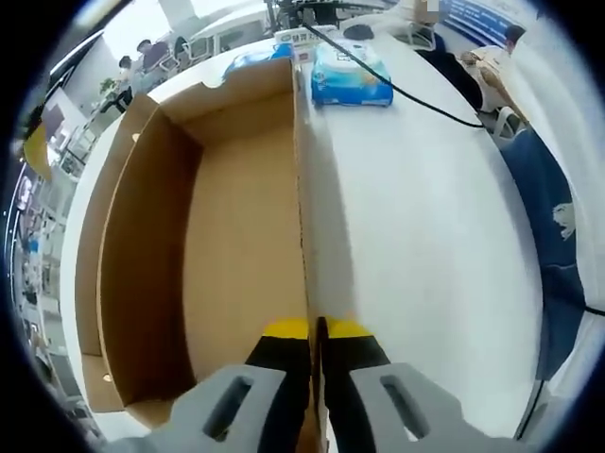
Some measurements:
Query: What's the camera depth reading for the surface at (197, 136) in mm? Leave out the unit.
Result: 194
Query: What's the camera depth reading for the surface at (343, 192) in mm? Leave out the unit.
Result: 177
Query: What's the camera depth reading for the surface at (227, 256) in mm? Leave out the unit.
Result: 166
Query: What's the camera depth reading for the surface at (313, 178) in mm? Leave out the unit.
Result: 185
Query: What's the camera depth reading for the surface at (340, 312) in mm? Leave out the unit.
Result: 144
